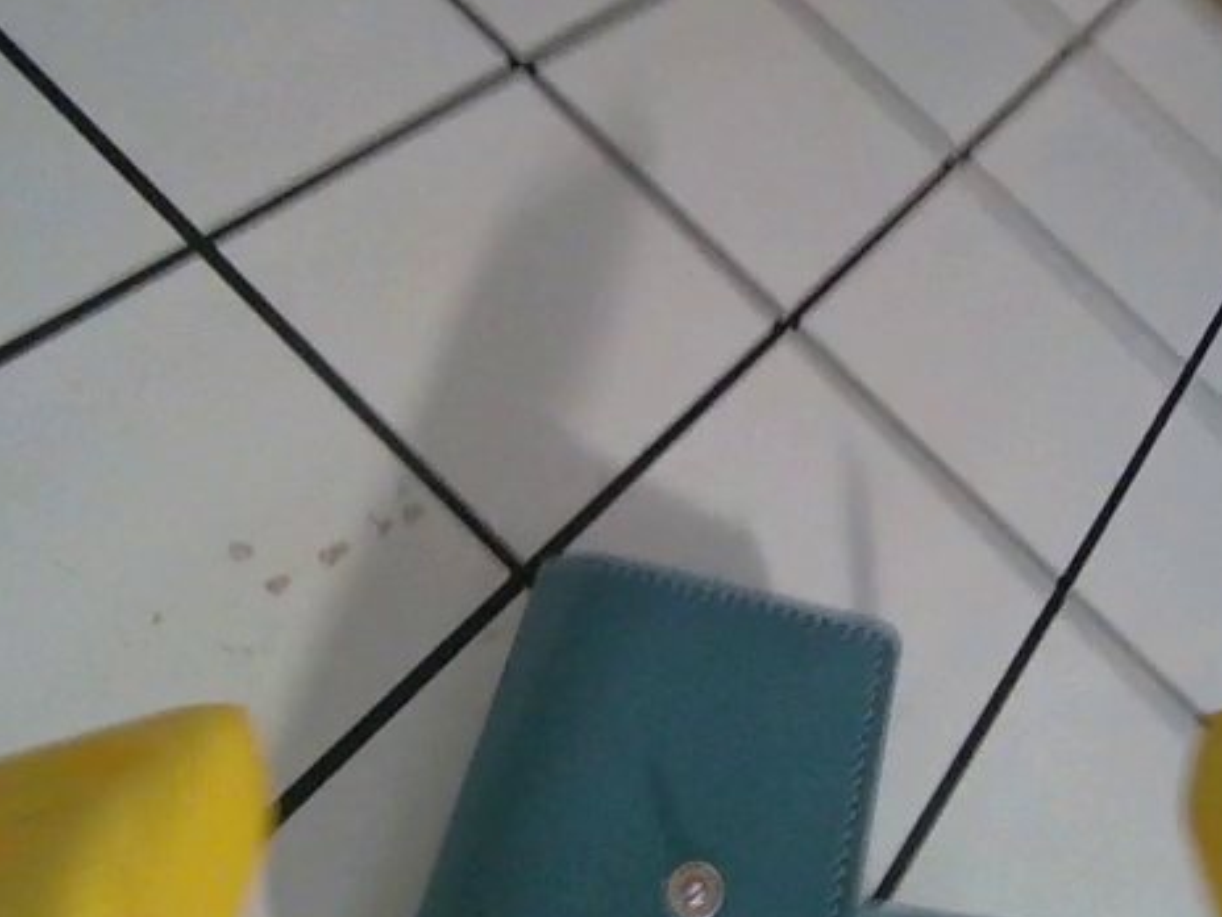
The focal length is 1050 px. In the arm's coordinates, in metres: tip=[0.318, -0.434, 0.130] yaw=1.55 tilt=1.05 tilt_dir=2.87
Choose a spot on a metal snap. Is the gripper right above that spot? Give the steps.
Metal snap: pixel (693, 889)
Spot straight below the gripper: (491, 868)
Error right in the picture ≈ 0.031 m
Error up in the picture ≈ -0.003 m
Picture right, in the arm's axes = (cos(yaw), sin(yaw)) = (cos(1.55), sin(1.55)) = (0.021, 1.000)
Picture up, in the arm's axes = (-sin(yaw), cos(yaw)) = (-1.000, 0.021)
Move = error right × picture right + error up × picture up = 0.031 × (0.021, 1.000) + (-0.003) × (-1.000, 0.021) = (0.004, 0.031) m
Target = tip + move = (0.318, -0.434) + (0.004, 0.031) = (0.322, -0.403) m
Length of the move = √(0.004² + 0.031²) = 0.031 m
Lined up (within 0.02 m)? 0.031 ≥ 0.02, so no
